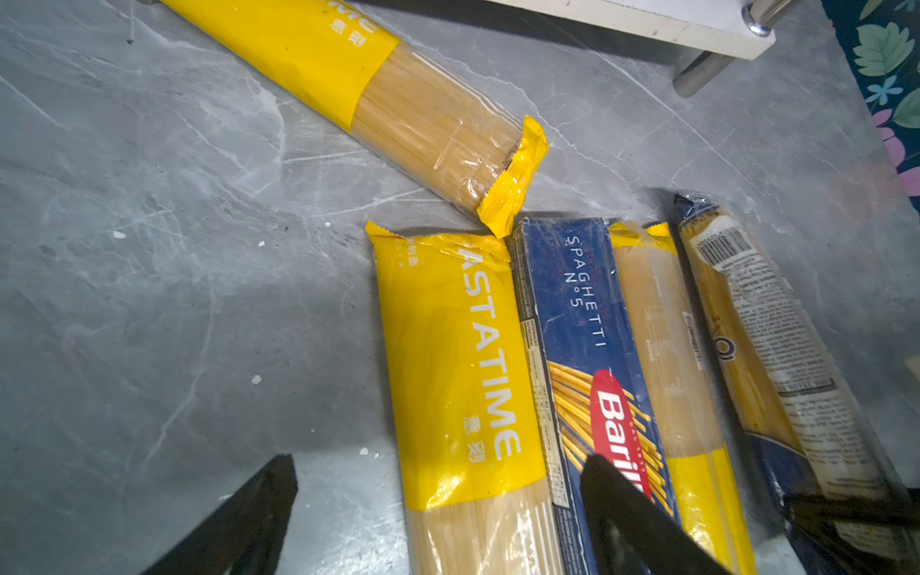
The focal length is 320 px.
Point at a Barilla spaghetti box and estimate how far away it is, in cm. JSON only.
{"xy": [595, 412], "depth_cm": 18.0}
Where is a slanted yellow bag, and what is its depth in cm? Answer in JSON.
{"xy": [480, 525], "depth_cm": 16.2}
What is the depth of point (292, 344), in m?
0.184
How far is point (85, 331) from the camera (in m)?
0.161
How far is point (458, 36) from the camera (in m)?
0.268
